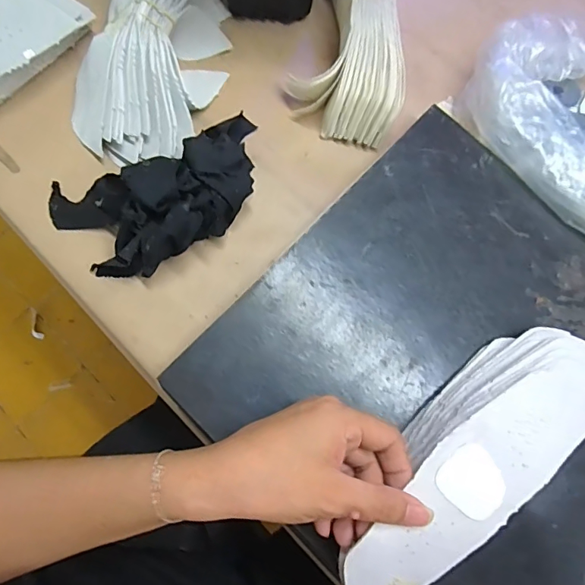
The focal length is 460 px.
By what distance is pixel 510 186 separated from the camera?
372 millimetres

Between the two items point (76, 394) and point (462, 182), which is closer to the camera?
point (462, 182)

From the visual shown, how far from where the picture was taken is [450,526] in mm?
267

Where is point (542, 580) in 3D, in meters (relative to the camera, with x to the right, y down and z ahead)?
(0.159, 0.185, 0.309)

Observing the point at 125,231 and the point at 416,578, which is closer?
the point at 416,578

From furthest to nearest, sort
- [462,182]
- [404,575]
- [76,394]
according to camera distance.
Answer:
[76,394] → [462,182] → [404,575]

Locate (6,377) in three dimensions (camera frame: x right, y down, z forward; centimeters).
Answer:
(-67.6, 20.1, 102.4)

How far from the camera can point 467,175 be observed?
37.2 cm

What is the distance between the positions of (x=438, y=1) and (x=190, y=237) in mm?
321

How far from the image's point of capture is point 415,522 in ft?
0.825

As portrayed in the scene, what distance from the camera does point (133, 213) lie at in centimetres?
33.0

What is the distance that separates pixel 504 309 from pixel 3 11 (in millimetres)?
445

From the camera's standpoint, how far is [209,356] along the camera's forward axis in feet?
1.049

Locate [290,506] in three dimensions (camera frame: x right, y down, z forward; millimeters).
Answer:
(-2, 110, 236)

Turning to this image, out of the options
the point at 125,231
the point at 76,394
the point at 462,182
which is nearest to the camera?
the point at 125,231

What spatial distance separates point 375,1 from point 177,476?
0.372 m

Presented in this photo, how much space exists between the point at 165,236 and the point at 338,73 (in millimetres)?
188

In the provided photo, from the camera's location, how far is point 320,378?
0.324m

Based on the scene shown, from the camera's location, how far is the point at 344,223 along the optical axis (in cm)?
35.3

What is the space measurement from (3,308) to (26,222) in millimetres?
859

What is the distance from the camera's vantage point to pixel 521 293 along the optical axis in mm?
353

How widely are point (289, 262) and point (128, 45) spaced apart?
206mm
